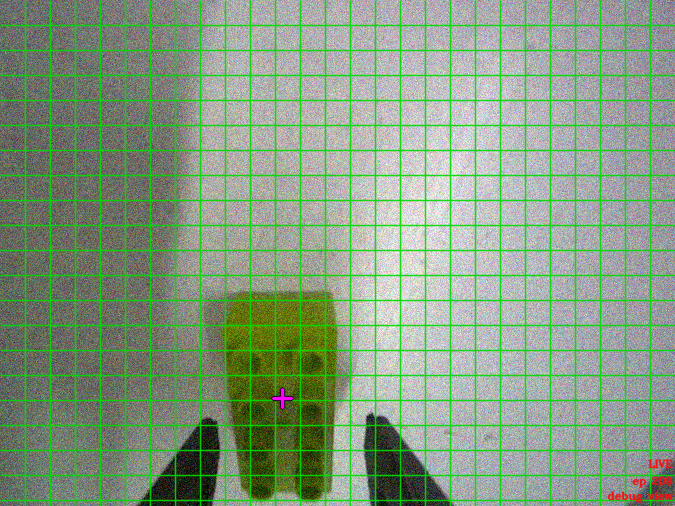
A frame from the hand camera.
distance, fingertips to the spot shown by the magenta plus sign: 1.5 cm
